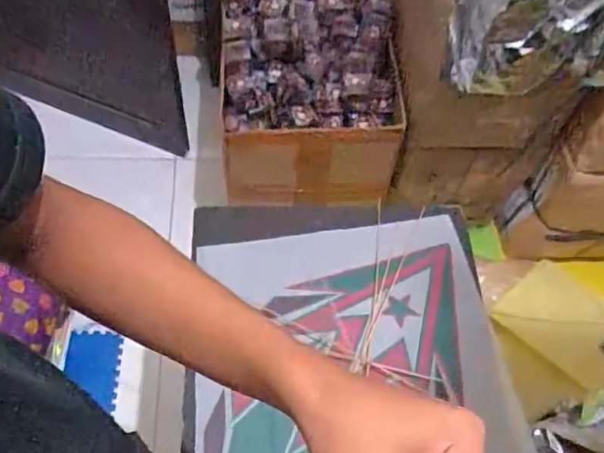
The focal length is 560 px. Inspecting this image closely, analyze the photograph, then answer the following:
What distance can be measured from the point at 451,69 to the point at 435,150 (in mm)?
413

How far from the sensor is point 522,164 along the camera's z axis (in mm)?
1492

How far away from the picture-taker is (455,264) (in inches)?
31.22

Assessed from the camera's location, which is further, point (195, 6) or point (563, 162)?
point (195, 6)

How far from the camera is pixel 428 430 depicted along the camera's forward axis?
0.271m

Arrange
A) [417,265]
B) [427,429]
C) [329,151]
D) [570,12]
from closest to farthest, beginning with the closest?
1. [427,429]
2. [417,265]
3. [570,12]
4. [329,151]

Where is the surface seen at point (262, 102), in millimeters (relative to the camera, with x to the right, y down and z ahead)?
(-101, -296, 1435)

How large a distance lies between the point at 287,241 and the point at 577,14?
0.613m

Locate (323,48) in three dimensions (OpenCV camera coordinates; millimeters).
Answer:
(50, -425, 1451)

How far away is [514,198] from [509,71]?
585 millimetres

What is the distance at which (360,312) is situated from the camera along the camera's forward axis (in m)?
0.757

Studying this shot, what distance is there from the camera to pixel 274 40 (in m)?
1.478

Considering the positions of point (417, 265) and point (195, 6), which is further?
point (195, 6)

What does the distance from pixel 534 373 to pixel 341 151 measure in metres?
0.764

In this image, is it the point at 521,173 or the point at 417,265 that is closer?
the point at 417,265

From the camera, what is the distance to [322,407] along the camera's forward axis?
27.7 centimetres

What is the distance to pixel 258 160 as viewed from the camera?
1.510 metres

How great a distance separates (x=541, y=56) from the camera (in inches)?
41.60

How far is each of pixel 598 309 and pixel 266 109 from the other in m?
0.980

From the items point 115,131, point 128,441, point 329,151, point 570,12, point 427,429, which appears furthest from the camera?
point 115,131

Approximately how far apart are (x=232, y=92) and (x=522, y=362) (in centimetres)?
101.0

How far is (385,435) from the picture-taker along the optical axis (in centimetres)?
27.1

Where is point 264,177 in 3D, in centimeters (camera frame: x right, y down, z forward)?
(-10.7, -12.5, 156.2)
